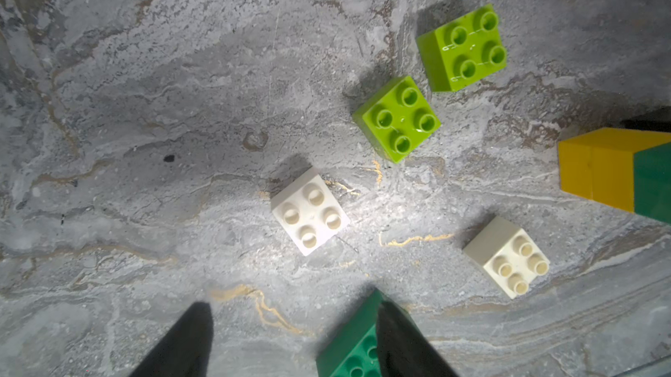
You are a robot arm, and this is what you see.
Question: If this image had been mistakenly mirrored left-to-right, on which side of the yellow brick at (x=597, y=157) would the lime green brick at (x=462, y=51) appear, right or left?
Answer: right

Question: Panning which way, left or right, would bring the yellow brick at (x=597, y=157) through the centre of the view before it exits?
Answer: right

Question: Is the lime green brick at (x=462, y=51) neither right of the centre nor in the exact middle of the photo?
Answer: no

